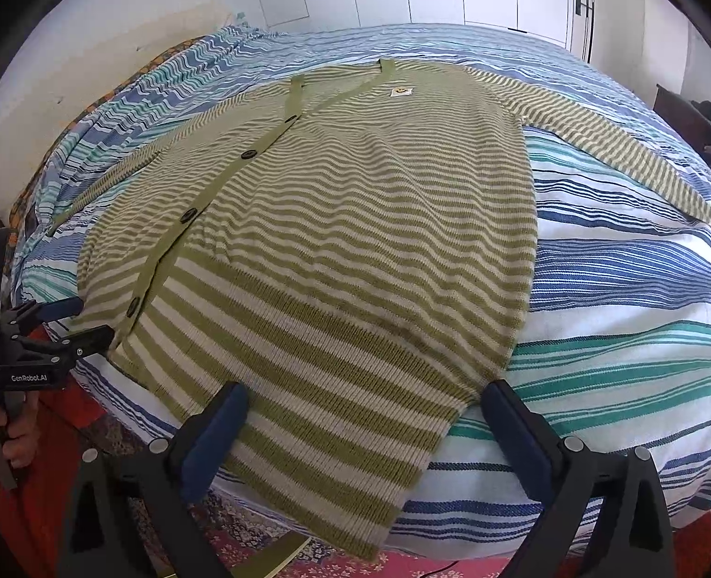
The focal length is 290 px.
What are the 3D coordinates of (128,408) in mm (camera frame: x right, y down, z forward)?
(-128, 64, 112)

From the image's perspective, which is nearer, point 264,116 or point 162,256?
point 162,256

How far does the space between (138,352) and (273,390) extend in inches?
3.42

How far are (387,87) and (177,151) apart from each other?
308mm

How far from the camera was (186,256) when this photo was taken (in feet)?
0.498

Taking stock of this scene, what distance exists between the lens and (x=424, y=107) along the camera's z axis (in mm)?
243

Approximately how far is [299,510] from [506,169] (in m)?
0.210

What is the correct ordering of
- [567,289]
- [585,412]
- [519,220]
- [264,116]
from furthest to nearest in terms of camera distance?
[264,116] > [519,220] > [567,289] > [585,412]

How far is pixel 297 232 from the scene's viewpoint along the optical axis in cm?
14.2

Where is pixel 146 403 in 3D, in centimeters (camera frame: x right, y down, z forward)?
(-10.5, 5.5, 10.7)

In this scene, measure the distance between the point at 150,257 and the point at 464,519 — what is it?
22.7 centimetres

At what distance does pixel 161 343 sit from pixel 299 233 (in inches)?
3.54

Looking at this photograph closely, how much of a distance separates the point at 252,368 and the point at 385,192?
114mm

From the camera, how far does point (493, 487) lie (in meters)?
0.066

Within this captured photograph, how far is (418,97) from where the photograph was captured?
26.5 cm

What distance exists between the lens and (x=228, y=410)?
0.082 m

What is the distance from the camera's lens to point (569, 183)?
15.0 centimetres

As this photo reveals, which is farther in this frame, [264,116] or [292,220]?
[264,116]

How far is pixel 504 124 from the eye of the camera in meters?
0.203

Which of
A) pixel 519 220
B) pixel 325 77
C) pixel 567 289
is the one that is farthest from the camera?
pixel 325 77

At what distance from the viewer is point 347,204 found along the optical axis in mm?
152

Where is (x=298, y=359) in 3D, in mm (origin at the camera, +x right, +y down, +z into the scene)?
(-21, 26, 102)

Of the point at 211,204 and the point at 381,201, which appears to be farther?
the point at 211,204
